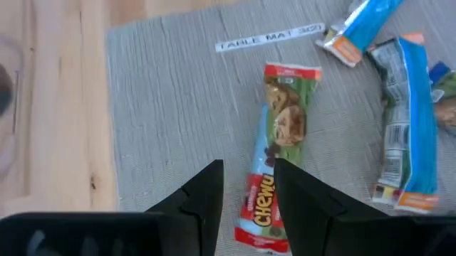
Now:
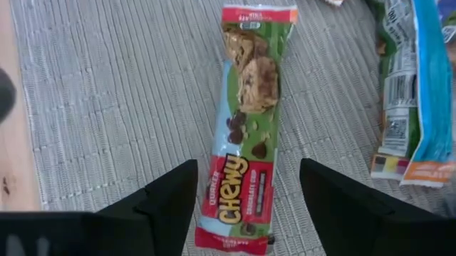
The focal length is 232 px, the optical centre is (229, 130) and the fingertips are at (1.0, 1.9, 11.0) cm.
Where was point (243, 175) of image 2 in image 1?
[275, 190]
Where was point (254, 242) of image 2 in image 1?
[278, 242]
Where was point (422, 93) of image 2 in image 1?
[412, 140]
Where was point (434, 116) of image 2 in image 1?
[421, 158]
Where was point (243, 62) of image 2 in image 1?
[279, 108]
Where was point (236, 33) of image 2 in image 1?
[275, 86]
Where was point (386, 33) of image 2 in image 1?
[388, 91]
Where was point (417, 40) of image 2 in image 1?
[410, 101]
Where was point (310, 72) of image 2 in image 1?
[328, 117]
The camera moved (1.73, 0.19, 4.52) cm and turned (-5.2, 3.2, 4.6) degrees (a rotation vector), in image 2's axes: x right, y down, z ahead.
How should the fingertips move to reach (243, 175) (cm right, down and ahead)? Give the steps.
In image 1: (275, 190)
Lens distortion: small
Corrected for the turn = (275, 190) rotated by (5.2, -3.2, -4.6) degrees = (265, 164)
Parallax in x = 265 - 243 = 22 px
Pixels from centre = 265 - 229 = 36 px
Depth = (focal length * move right - pixels from centre * move ahead) / parallax = (232 * 1.73 - 36 * 4.52) / 22 = (401.36 - 162.72) / 22 = 238.64 / 22 = 10.8 cm
Right of the camera = (x - centre x) * depth / focal length = (243 - 229) * 10.8 / 232 = 0.7 cm
Down from the camera = (y - centre y) * depth / focal length = (175 - 130) * 10.8 / 232 = 2.1 cm
From the fingertips = (right, down, depth) - fingertips = (0.7, 2.1, 10.8) - (1.0, 1.9, 11.0) = (-0.3, 0.2, -0.2) cm
Between the fingers? yes
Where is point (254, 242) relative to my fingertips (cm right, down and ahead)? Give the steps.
In image 1: (278, 242)
Lens distortion: small
Corrected for the turn = (278, 242) rotated by (5.2, -3.2, -4.6) degrees = (271, 213)
Parallax in y = 213 - 242 = -29 px
Pixels from centre = 213 - 130 = 83 px
Depth = (focal length * move down - pixels from centre * move ahead) / parallax = (232 * 0.19 - 83 * 4.52) / (-29) = (44.08 - 375.16) / (-29) = -331.08 / (-29) = 11.4 cm
Right of the camera = (x - centre x) * depth / focal length = (254 - 229) * 11.4 / 232 = 1.2 cm
Down from the camera = (y - centre y) * depth / focal length = (242 - 130) * 11.4 / 232 = 5.5 cm
From the fingertips = (right, down, depth) - fingertips = (1.2, 5.5, 11.4) - (1.0, 1.9, 11.0) = (0.2, 3.6, 0.4) cm
Between the fingers? no
